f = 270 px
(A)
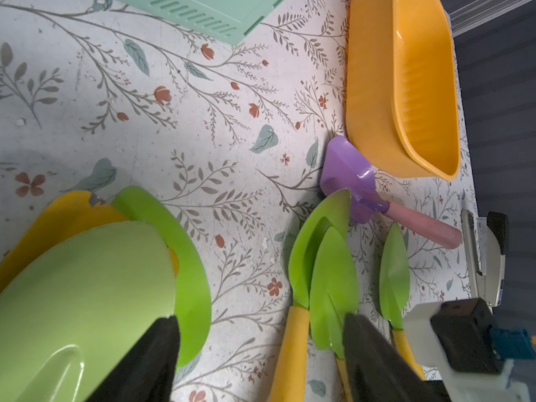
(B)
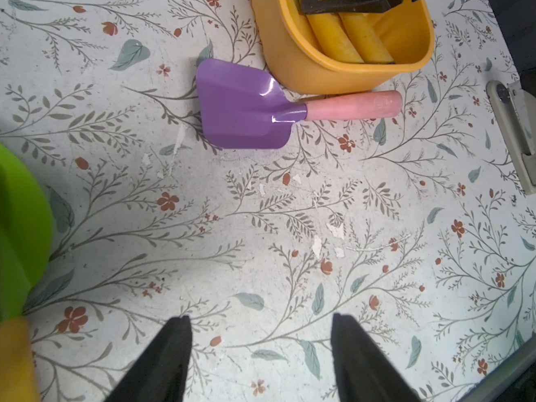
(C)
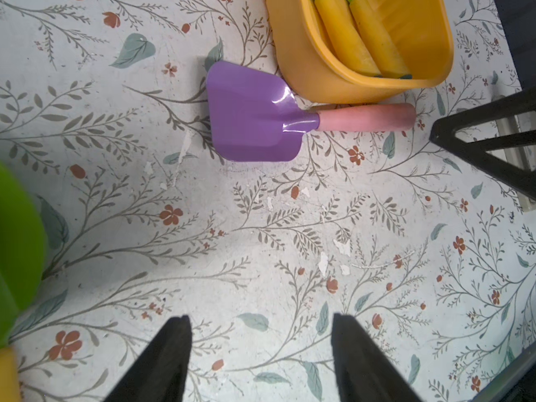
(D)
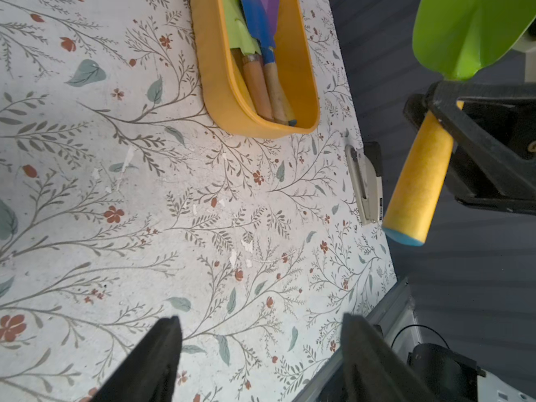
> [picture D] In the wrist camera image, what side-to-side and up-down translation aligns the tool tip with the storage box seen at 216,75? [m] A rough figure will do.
left by 0.04 m, then up by 0.05 m
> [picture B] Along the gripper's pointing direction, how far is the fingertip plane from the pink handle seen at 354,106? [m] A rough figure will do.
0.19 m
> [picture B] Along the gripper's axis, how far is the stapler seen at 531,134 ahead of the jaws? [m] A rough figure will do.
0.27 m
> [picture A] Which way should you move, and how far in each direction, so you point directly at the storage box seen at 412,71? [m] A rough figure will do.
right by 0.23 m, then up by 0.03 m
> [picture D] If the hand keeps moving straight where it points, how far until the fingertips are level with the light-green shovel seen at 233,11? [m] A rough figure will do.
0.32 m
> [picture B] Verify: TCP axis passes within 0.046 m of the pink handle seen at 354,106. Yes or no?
no
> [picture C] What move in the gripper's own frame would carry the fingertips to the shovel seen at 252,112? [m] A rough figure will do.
left by 0.00 m, then up by 0.03 m, then forward by 0.16 m
